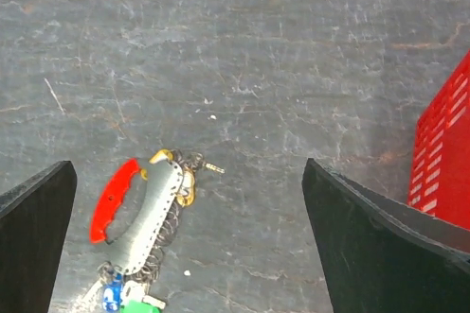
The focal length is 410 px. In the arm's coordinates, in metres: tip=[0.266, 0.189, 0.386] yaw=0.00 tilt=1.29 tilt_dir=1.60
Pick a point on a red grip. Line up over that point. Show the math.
Red grip: pixel (116, 190)
Spot straight below the gripper: (218, 258)
Error right in the image ≈ -0.129 m
Error up in the image ≈ 0.084 m
Image right, in the arm's axes = (cos(yaw), sin(yaw)) = (cos(0.00), sin(0.00)) = (1.000, 0.000)
Image up, in the arm's axes = (-sin(yaw), cos(yaw)) = (0.000, 1.000)
Move = error right × image right + error up × image up = -0.129 × (1.000, 0.000) + 0.084 × (0.000, 1.000) = (-0.129, 0.084) m
Goal = tip + move = (0.266, 0.189) + (-0.129, 0.084) = (0.137, 0.273) m
Length of the move = √((-0.129)² + 0.084²) = 0.154 m
Lined up already (within 0.02 m)? 0.154 ≥ 0.02, so no
